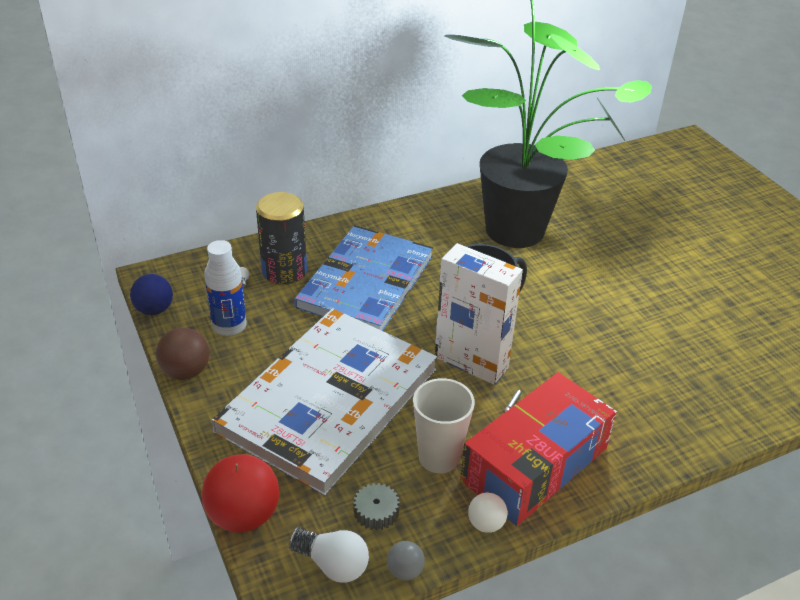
What is the distance between the camera and the point at (51,220)? I need it in m. Just the number. -> 2.94
How far into the scene is the point at (533,313), counting from the camera? I need it in m. Just the number. -> 1.29
From this vantage point, how far off is the bulb at (333,552)? I need it in m. Just the number. -> 0.93
Which of the point at (188,82) or the book at (325,399) is the shorter distance from the camera? -> book at (325,399)
What's the depth to the ball at (487,512)? I need it in m. Just the number. -> 0.99
What's the range from the camera to the point at (419,421)? I need it in m. Just the number. -> 1.02
